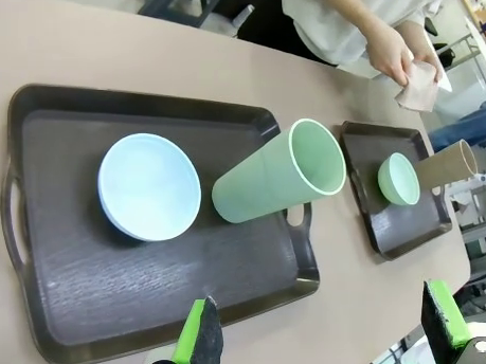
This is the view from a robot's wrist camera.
* **grip width for the tall brown-tan handleless cup near x=454, y=164:** 6.9 centimetres
* **measured distance the tall brown-tan handleless cup near x=454, y=164 to the small mint-green round bowl near x=398, y=181:** 13.3 centimetres
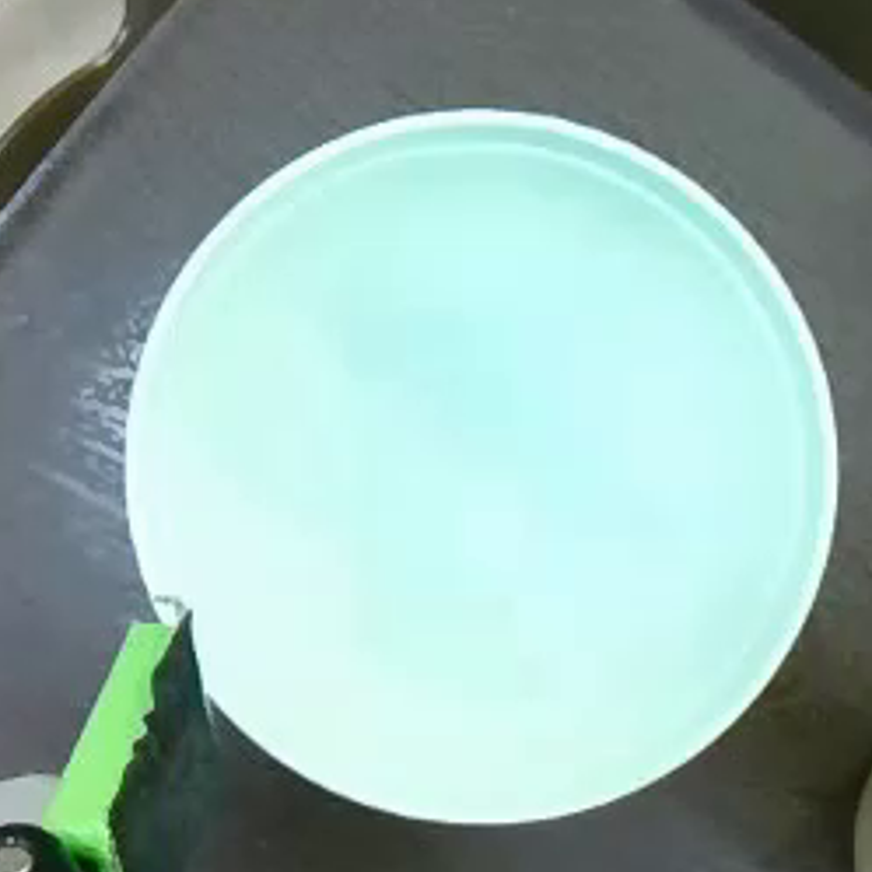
* **grip width for the pale blue bowl near x=485, y=436:** 11.3 centimetres
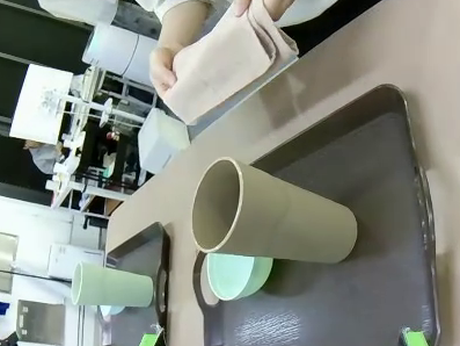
* **grip width for the tan cup near x=252, y=213:** 7.0 centimetres
